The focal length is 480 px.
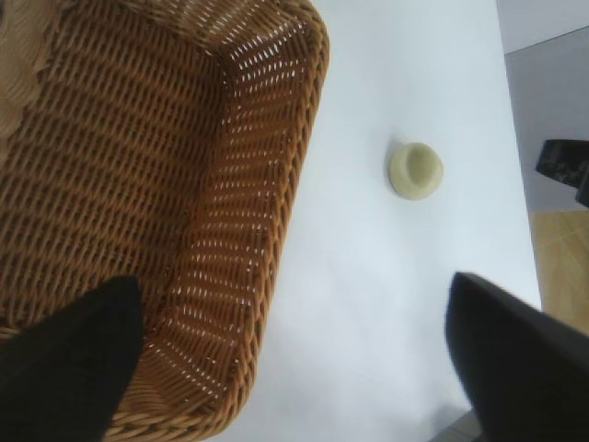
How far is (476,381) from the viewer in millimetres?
109

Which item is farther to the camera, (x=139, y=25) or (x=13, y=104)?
(x=139, y=25)

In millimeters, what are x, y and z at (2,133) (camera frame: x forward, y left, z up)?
(259, 161, 41)

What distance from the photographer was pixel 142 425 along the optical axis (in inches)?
9.00

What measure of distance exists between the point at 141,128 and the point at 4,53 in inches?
4.09

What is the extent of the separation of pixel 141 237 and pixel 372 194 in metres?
0.250

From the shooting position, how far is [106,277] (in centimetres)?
29.8

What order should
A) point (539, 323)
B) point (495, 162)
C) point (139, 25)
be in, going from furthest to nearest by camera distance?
point (495, 162) → point (139, 25) → point (539, 323)

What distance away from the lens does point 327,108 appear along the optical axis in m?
0.456

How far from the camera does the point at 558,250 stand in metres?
2.268

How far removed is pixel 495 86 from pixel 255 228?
50.3cm

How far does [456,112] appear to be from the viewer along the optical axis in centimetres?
59.4

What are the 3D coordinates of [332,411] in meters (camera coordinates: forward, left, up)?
(0.434, -0.029, -0.184)

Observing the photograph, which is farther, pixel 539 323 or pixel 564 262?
pixel 564 262

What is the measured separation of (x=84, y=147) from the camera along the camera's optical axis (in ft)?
0.977

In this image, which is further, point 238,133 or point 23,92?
point 238,133

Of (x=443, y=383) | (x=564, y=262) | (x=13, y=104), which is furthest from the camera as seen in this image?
(x=564, y=262)

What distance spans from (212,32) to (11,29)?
5.54 inches

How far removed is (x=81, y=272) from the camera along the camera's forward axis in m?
0.289

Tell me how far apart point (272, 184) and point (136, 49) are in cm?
13.2

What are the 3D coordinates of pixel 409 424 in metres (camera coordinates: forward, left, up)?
(0.497, -0.114, -0.224)

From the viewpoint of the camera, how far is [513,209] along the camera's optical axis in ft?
2.176

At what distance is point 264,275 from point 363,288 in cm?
21.4
